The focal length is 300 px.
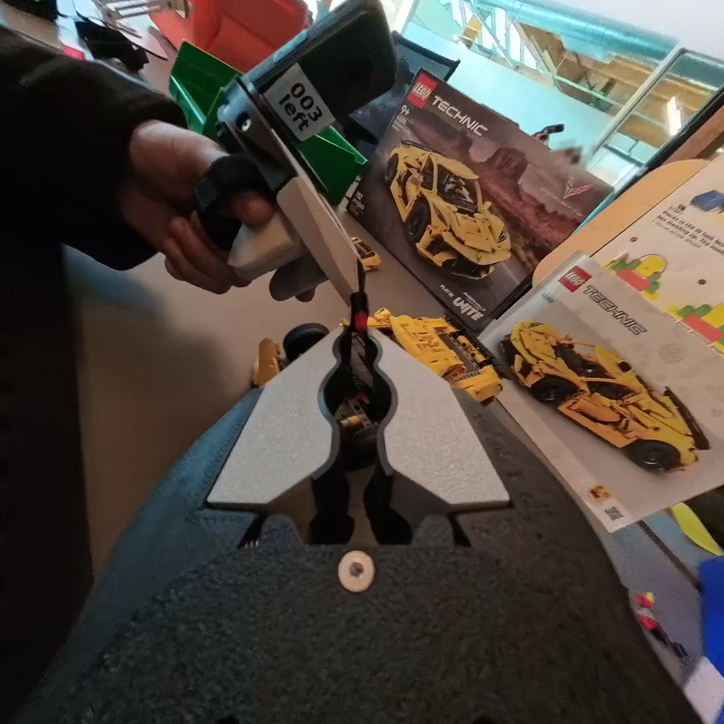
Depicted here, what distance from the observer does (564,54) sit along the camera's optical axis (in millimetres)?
3536

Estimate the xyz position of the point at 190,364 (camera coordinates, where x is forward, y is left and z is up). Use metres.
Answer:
(0.223, 0.126, -0.002)

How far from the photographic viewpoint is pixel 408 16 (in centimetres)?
451.1

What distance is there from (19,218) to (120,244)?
55 millimetres

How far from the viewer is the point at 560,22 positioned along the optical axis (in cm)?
339.1

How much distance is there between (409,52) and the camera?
1138 mm

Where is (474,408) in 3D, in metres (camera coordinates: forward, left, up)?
(0.087, -0.032, -0.013)

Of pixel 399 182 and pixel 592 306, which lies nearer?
pixel 592 306

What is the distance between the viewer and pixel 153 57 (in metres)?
0.71

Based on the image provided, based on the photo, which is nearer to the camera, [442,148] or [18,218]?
[18,218]

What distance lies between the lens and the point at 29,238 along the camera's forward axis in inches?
8.05

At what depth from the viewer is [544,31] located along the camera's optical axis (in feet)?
11.91

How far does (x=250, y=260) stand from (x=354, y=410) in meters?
0.12

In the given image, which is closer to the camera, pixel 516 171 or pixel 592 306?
pixel 592 306

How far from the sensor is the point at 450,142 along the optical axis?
50.8cm

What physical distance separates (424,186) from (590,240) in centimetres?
28.1

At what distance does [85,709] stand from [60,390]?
17.6 cm
